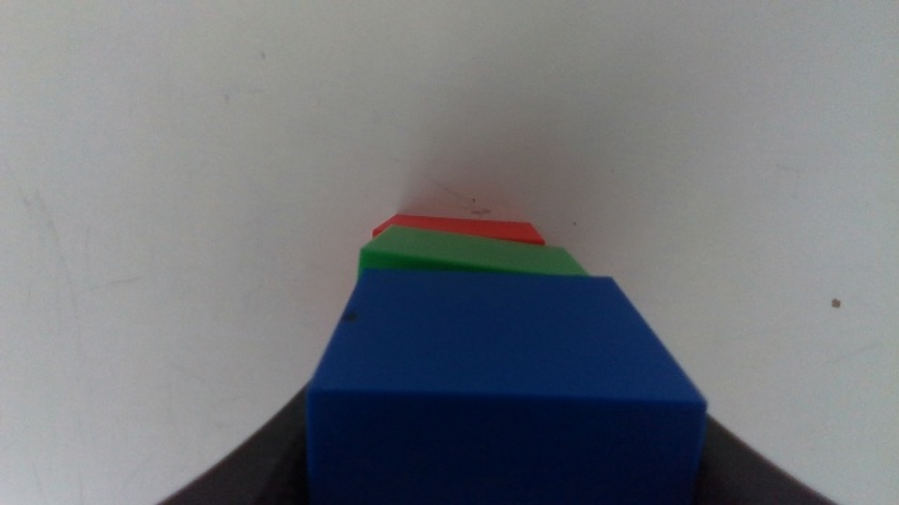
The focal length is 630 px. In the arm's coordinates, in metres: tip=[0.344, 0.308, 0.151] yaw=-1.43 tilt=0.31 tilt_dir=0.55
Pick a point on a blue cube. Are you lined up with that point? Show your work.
Blue cube: pixel (500, 393)
Spot straight below the gripper: (485, 420)
Offset right in the image ≈ 0.004 m
Offset up in the image ≈ 0.014 m
Image right, in the arm's axes = (cos(yaw), sin(yaw)) = (cos(-1.43), sin(-1.43)) = (0.140, -0.990)
Image up, in the arm's axes = (-sin(yaw), cos(yaw)) = (0.990, 0.140)
Move = offset right × image right + offset up × image up = 0.004 × (0.140, -0.990) + 0.014 × (0.990, 0.140) = (0.014, -0.002) m
New position = tip + move = (0.344, 0.308) + (0.014, -0.002) = (0.358, 0.306) m
Distance to move = √(0.014² + (-0.002)²) = 0.014 m
Lined up (within 0.02 m)? 0.014 < 0.02, so yes
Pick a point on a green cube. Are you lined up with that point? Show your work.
Green cube: pixel (471, 256)
Spot straight below the gripper: (485, 420)
Offset right in the image ≈ -0.006 m
Offset up in the image ≈ 0.028 m
Image right, in the arm's axes = (cos(yaw), sin(yaw)) = (cos(-1.43), sin(-1.43)) = (0.140, -0.990)
Image up, in the arm's axes = (-sin(yaw), cos(yaw)) = (0.990, 0.140)
Move = offset right × image right + offset up × image up = -0.006 × (0.140, -0.990) + 0.028 × (0.990, 0.140) = (0.027, 0.010) m
New position = tip + move = (0.344, 0.308) + (0.027, 0.010) = (0.371, 0.318) m
Distance to move = √(0.027² + 0.010²) = 0.029 m
Lined up (within 0.02 m)? 0.029 ≥ 0.02, so no
